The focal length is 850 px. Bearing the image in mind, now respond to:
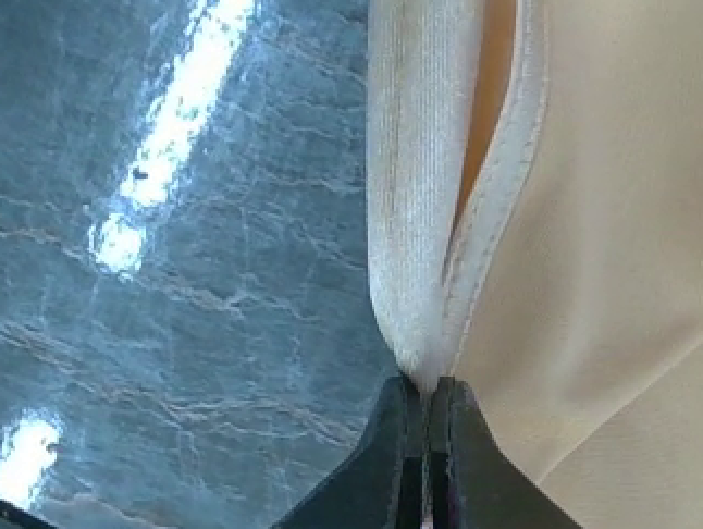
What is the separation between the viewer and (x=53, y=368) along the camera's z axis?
20.1cm

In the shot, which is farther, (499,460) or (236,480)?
(236,480)

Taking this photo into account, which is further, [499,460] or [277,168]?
[277,168]

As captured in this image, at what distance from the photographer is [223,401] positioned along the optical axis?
197mm

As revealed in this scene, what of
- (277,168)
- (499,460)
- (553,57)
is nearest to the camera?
(499,460)

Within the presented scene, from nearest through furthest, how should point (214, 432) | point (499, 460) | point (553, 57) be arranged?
1. point (499, 460)
2. point (553, 57)
3. point (214, 432)

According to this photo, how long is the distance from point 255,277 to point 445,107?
57 millimetres

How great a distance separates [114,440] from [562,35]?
13.5 centimetres

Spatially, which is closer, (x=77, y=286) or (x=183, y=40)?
(x=183, y=40)

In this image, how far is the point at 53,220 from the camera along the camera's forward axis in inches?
7.46

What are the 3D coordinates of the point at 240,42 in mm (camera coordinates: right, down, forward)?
(-22, -44, 172)

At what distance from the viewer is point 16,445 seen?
0.21 meters

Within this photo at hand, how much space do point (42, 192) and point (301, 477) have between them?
0.280ft

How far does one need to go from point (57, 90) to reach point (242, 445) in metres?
0.09

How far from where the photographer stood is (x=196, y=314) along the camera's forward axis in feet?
0.63

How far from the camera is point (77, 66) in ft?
0.58

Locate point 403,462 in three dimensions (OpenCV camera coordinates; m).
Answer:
(0.006, 0.024, 0.103)

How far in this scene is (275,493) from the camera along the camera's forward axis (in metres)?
0.20

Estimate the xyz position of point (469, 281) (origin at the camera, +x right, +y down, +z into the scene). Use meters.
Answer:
(0.023, 0.003, 0.162)

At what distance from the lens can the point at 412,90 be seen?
16.1 centimetres

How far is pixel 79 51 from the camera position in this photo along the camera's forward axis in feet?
0.58

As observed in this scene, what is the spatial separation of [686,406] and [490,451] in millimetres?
92

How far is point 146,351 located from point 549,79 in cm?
10.6
